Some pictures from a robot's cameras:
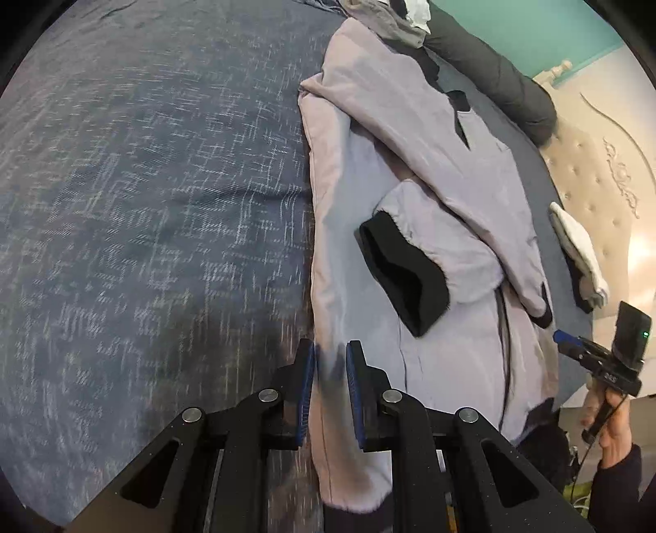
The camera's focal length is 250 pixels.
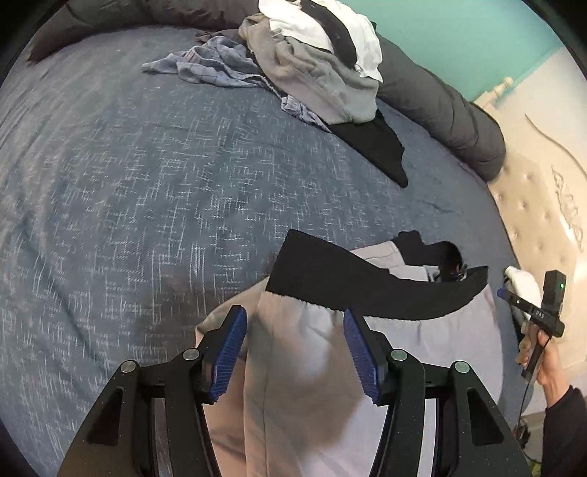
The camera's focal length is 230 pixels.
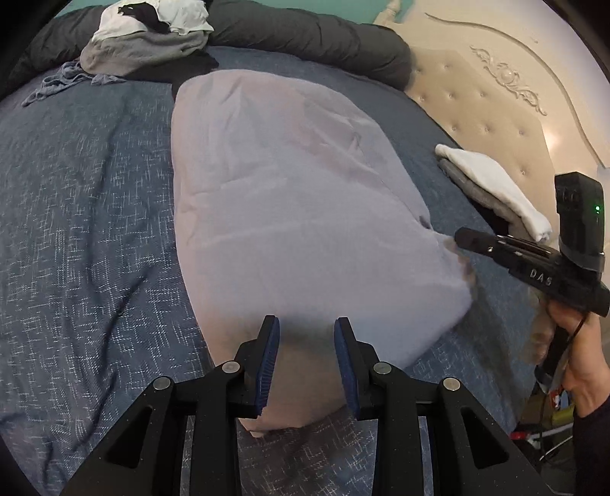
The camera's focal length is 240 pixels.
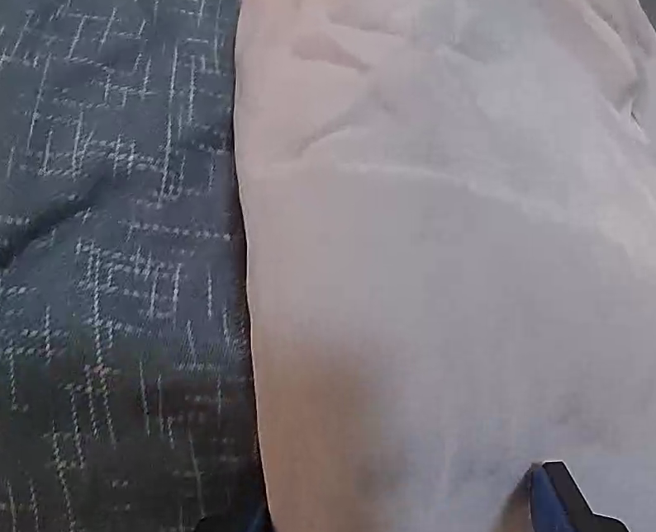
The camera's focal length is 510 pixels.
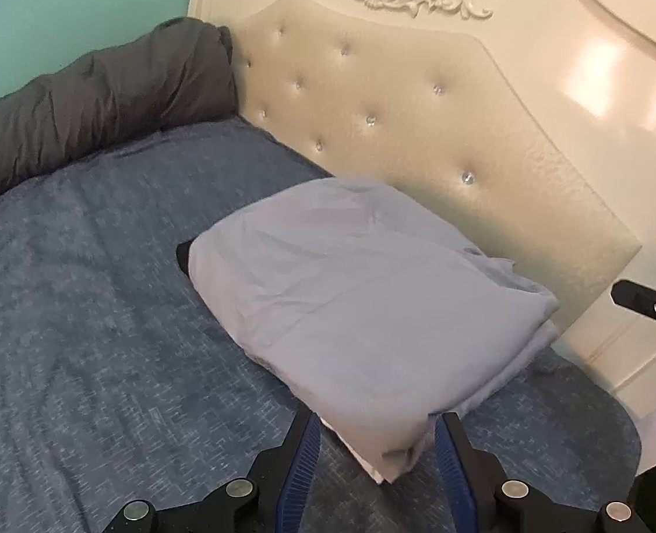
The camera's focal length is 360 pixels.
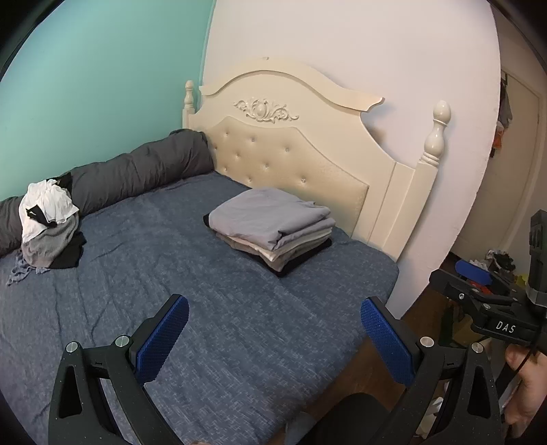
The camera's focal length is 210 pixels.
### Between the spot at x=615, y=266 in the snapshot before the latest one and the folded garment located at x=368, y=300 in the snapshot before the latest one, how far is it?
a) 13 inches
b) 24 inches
a

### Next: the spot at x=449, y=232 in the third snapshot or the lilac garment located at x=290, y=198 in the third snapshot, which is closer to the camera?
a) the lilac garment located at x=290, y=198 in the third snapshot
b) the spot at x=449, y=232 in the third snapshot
a

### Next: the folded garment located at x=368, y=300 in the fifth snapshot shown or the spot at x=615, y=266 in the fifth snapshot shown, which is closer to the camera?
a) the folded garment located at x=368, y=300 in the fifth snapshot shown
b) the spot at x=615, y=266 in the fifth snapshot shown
a

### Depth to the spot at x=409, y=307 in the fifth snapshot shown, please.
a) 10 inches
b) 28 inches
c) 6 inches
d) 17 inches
a

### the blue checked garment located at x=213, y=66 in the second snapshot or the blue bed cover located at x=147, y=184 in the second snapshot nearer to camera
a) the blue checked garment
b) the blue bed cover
b

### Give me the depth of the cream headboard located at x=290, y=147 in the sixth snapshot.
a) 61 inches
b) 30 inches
b

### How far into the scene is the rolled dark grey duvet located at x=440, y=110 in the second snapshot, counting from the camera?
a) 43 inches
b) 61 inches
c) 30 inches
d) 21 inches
d

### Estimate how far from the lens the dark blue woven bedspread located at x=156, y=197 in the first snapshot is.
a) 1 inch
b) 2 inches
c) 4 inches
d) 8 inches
c

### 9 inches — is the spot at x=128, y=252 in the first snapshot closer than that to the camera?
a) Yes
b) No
a

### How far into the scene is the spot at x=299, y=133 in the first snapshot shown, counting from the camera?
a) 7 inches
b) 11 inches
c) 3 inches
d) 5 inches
a

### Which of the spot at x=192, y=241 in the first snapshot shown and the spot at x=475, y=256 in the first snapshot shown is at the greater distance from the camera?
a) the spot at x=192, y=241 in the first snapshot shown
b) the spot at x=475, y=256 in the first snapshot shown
b

